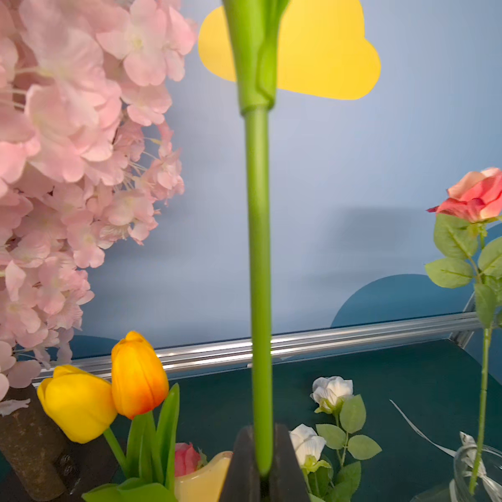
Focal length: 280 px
How long is it, the yellow tulip at x=75, y=394? Report lengths in centimetres. Answer: ~4.3 cm
